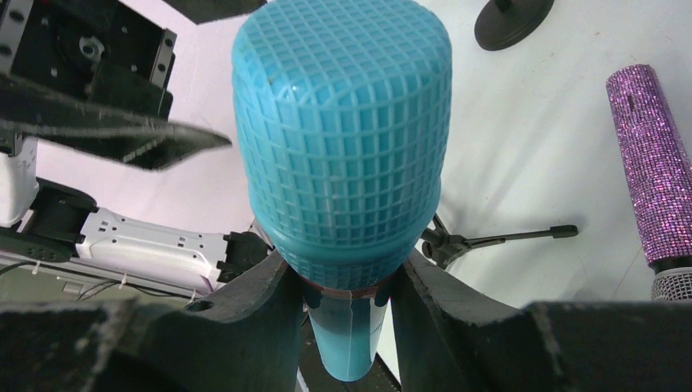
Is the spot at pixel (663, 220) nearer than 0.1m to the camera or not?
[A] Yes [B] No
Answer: B
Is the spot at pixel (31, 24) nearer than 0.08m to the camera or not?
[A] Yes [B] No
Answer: B
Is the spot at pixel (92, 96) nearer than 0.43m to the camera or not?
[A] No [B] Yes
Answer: B
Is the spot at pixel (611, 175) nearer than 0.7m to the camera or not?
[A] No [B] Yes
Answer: B
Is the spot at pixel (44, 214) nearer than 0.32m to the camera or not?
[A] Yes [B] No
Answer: B
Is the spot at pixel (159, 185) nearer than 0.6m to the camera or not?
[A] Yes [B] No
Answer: B
